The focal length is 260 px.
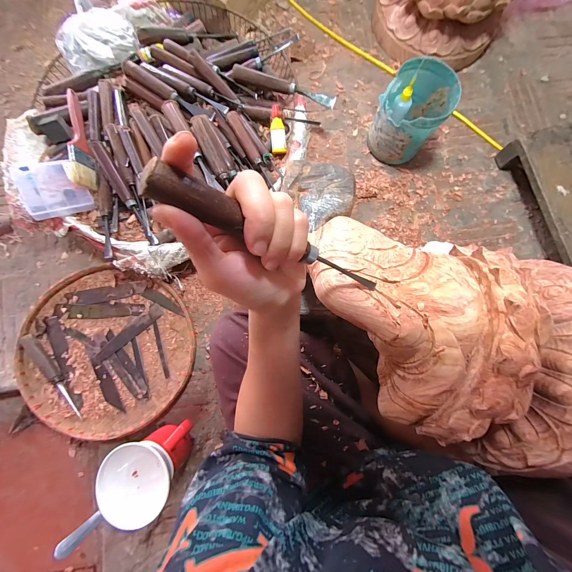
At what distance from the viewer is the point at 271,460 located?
263mm

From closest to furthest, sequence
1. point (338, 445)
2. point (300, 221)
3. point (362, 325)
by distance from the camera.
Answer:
point (300, 221) < point (362, 325) < point (338, 445)

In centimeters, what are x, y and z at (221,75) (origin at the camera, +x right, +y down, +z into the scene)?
(-11.5, -37.7, 46.8)

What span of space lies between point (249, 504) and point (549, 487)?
1.065ft

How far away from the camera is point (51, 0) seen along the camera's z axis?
1.805 ft

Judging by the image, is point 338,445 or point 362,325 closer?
point 362,325

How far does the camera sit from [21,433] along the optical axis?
1.625 ft

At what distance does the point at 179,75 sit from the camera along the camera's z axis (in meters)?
0.455

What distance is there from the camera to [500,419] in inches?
9.34

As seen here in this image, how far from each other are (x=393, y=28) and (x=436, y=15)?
0.082 metres

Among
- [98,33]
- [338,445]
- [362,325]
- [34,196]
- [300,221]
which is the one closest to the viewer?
[300,221]

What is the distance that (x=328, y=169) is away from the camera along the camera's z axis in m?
0.340

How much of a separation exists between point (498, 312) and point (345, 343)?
24.3 cm

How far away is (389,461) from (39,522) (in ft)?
2.140

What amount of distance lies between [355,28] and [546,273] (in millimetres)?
600

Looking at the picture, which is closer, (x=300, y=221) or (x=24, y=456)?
(x=300, y=221)

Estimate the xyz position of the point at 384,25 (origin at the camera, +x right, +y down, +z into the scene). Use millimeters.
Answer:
(193, -511, 513)

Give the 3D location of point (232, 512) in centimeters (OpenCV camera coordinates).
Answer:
(-4.3, 18.0, 20.7)

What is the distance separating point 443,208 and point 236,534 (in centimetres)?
56.7

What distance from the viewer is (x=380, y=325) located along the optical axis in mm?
237

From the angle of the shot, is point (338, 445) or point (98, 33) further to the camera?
point (98, 33)

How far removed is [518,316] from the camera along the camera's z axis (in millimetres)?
229

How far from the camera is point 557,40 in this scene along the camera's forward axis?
535 mm
